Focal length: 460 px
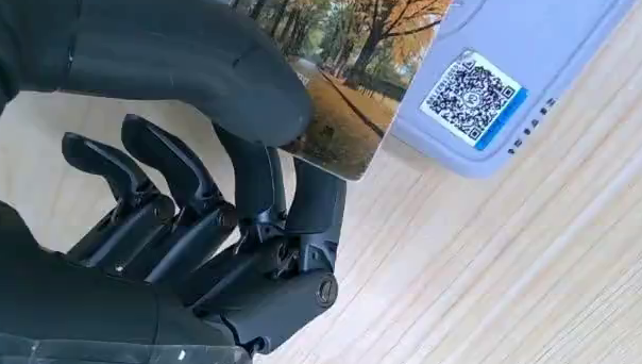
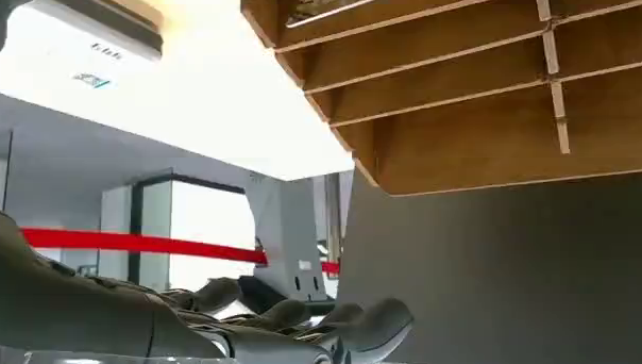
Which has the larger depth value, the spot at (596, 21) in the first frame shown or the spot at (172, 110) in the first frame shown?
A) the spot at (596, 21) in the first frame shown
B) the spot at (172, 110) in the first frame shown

B)

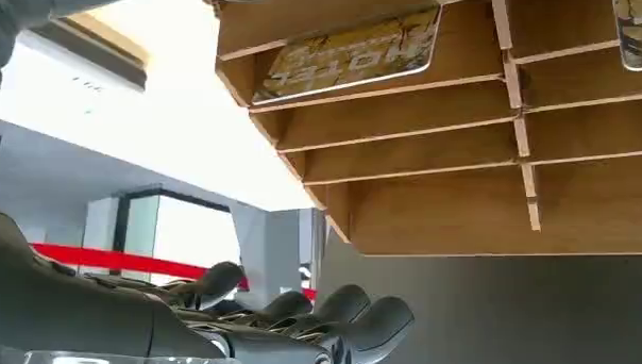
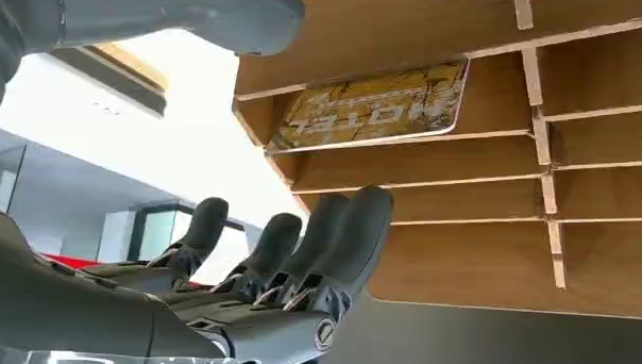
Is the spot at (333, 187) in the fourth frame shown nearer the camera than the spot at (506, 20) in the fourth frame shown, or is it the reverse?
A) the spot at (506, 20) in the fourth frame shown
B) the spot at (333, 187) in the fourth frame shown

A)

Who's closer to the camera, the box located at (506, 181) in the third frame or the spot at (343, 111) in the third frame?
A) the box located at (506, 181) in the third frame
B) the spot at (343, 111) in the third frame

B)

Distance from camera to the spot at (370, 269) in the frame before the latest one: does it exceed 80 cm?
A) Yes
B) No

B)

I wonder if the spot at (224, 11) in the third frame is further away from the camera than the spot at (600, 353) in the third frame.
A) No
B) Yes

A)

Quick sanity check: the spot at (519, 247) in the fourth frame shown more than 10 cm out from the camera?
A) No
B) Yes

B)

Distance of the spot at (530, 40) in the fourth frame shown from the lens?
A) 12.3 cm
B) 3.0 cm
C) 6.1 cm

A)

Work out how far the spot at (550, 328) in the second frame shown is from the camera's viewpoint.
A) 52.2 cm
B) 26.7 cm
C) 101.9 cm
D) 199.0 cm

B)

